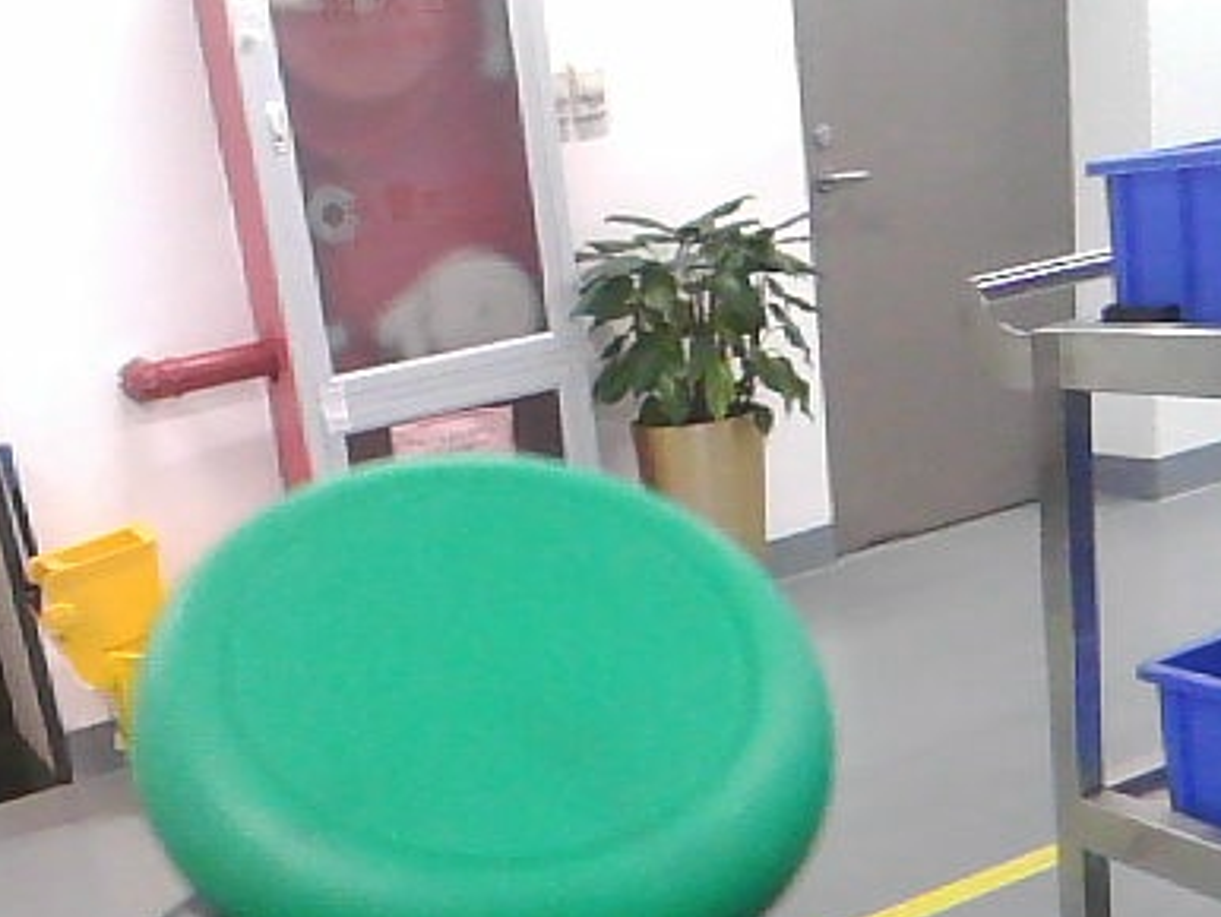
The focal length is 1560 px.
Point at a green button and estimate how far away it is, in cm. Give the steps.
Location: (482, 725)
Edges: (140, 735), (830, 735)
Apparent span = 830 - 140 = 690 px
Physical span ≈ 4.2 cm
Distance from the camera = focal length × physical span / apparent span = 1560 × 4.2 / 690 = 9.5 cm
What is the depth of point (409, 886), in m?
0.087
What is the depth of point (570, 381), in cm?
367.7
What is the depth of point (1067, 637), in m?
1.649
